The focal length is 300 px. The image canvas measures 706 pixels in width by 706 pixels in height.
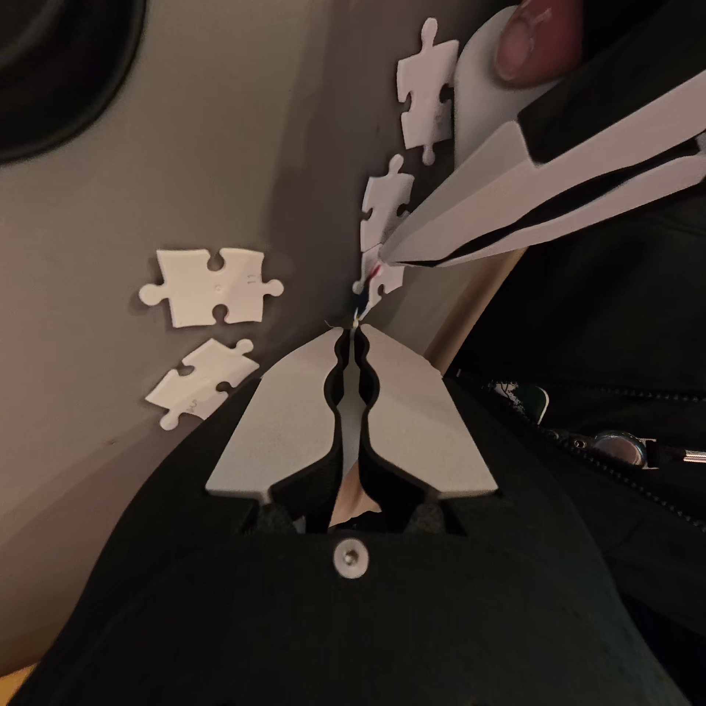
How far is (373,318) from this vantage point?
0.157 m

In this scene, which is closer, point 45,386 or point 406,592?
point 406,592

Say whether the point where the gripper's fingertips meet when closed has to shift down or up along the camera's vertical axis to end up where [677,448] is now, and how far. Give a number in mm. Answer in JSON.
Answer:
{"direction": "down", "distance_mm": 64}

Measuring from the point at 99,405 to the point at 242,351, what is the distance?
1.77 inches

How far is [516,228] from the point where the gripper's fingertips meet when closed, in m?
0.076

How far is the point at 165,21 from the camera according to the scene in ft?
0.201

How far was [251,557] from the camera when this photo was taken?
0.049 m

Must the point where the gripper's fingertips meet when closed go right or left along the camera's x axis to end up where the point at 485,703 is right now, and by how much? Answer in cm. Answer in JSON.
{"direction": "right", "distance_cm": 1.6}

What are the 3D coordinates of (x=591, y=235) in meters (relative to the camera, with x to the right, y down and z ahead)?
(0.167, -0.082, 0.207)

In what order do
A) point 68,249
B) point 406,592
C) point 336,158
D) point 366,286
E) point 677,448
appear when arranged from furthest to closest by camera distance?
point 677,448 > point 366,286 > point 336,158 > point 68,249 > point 406,592

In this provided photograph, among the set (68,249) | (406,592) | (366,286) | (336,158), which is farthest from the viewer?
(366,286)

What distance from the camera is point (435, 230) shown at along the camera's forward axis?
0.329 ft

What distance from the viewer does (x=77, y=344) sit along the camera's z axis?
3.15 inches

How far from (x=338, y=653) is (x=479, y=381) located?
226 millimetres

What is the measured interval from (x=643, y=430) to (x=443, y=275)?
150 mm

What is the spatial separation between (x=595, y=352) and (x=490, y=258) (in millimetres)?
95

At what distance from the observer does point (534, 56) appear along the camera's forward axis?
0.241 feet

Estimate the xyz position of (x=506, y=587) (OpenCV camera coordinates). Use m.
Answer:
(0.024, 0.036, 0.046)

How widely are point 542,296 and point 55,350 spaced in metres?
0.261

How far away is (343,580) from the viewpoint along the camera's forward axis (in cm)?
4.7

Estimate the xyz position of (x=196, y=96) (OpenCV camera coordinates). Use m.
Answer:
(-0.037, -0.061, 0.070)

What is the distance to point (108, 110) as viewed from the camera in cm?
6.2

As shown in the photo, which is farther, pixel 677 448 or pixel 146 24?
pixel 677 448

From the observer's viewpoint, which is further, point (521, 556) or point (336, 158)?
point (336, 158)

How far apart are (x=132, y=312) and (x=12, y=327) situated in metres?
0.023

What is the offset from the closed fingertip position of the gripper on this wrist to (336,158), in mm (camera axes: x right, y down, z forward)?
(-6, -55, -43)

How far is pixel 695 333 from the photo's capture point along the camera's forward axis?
170 mm
